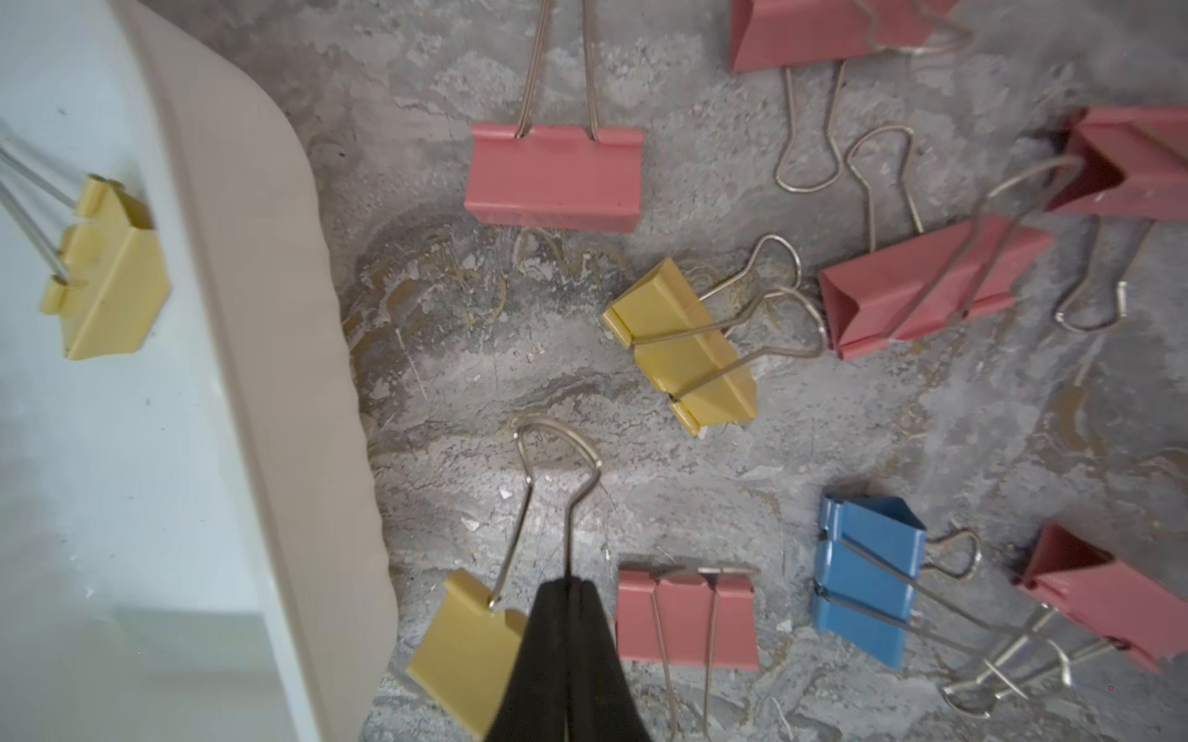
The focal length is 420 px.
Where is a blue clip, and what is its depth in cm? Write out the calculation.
Position in the image: (876, 524)
Edges: (862, 649), (876, 496)
Apparent span = sqrt((876 - 862)^2 + (649 - 496)^2) = 154 px
True span: about 5.2 cm
Distance = focal length * true span / apparent span = 420 * 5.2 / 154 = 14.2 cm
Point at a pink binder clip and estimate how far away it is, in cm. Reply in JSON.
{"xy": [550, 176], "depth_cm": 12.0}
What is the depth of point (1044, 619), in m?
0.158
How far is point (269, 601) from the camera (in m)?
0.096
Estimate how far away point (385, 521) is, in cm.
16.6
